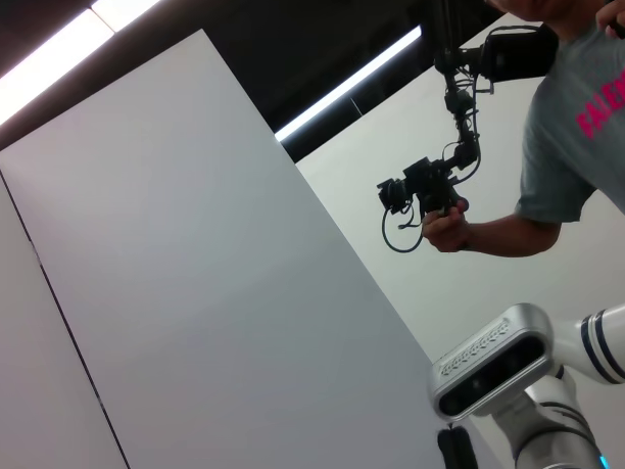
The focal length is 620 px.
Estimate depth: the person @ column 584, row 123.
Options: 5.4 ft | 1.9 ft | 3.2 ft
3.2 ft
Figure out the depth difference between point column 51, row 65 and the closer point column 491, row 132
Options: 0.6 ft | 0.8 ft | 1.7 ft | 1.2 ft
1.7 ft
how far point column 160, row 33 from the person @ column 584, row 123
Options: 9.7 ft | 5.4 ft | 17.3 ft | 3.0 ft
9.7 ft
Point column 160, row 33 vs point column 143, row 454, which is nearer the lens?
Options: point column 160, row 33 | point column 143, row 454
point column 143, row 454
